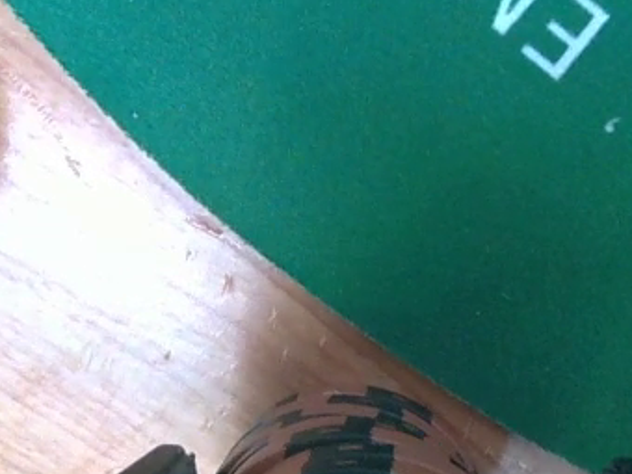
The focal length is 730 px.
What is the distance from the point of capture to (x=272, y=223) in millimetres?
102

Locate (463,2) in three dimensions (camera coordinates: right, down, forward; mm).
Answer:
(19, -30, 91)

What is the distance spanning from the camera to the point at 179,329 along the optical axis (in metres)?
0.11

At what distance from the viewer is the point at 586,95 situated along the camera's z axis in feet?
0.30

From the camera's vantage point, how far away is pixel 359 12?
9.3cm

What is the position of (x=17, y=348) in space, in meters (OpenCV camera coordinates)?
(-0.045, 0.017, 0.116)

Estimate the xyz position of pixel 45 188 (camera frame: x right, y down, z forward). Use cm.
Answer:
(-3.8, -0.7, 10.9)

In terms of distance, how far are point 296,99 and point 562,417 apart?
0.192 feet

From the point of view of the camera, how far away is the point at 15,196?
0.11m

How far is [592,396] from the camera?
100 millimetres

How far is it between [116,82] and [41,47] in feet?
0.04

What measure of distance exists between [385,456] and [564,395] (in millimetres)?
32

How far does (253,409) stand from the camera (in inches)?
4.41

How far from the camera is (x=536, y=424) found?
0.10 m

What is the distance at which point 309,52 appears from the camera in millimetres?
96

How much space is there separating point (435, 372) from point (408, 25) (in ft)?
0.16

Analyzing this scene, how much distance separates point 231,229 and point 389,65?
0.03m

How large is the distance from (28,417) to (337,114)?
0.225 feet
